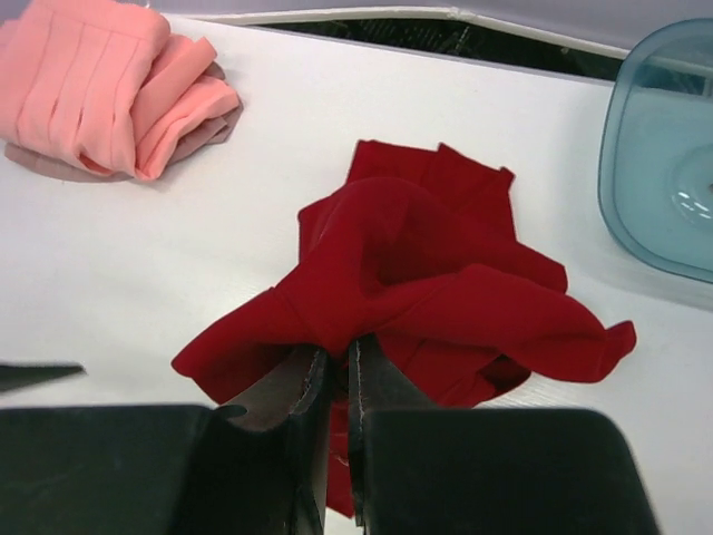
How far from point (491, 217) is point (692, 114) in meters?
0.23

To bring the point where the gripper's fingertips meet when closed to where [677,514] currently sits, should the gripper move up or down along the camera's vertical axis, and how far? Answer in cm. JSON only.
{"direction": "down", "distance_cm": 19.1}

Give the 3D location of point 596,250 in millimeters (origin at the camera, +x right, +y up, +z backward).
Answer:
(245, 21, -450)

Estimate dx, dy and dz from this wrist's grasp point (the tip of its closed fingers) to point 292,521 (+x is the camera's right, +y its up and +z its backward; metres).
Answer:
(-0.005, -0.019, 0.082)

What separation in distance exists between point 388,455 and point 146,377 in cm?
53.0

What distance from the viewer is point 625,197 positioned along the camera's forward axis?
43.7 centimetres

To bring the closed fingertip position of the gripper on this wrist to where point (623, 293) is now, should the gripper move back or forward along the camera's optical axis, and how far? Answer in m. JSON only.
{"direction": "forward", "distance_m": 0.285}

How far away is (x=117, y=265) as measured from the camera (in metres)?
0.54

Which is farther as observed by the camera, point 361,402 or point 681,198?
point 681,198

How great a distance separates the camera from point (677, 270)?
404mm

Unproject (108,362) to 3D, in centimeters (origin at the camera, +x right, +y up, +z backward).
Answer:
(-28.9, -10.6, -50.4)

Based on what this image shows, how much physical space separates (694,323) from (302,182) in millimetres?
433

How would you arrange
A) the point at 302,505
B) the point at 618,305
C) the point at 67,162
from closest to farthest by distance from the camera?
the point at 302,505 < the point at 618,305 < the point at 67,162

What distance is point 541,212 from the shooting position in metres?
0.47

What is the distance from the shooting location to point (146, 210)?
55.4cm

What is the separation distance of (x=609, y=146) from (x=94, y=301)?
60.2 cm

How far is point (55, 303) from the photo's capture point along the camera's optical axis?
538mm

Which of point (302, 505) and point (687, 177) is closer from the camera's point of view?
point (302, 505)

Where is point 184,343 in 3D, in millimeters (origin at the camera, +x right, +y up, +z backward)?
(-197, -83, -495)

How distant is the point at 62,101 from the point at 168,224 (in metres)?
0.19

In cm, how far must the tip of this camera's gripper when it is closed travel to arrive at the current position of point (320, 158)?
41.6

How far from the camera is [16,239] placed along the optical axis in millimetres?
575

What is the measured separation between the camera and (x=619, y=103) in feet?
1.42

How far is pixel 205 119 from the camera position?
542 mm

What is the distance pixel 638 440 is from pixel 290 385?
1.408 feet

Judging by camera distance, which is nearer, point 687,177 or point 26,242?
point 687,177

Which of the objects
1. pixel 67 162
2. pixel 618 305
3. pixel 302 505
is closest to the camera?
pixel 302 505
